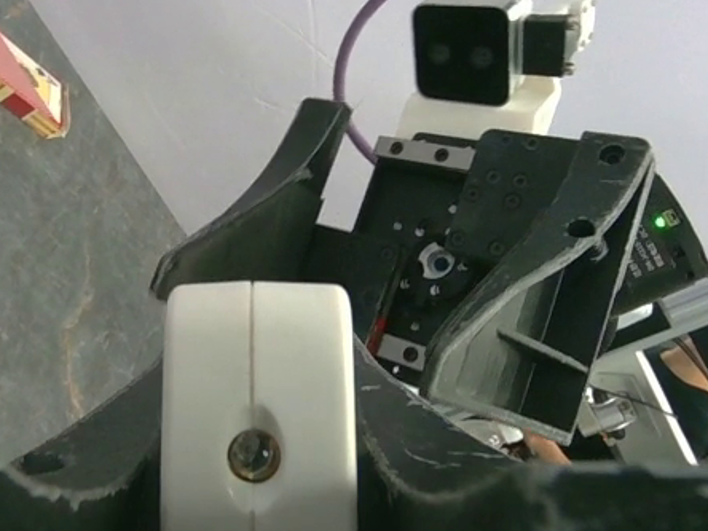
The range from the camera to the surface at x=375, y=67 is 77 centimetres.
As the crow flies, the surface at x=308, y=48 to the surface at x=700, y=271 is 55 centimetres.
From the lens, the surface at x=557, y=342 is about 23 centimetres away.
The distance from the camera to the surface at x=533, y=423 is 22 centimetres.
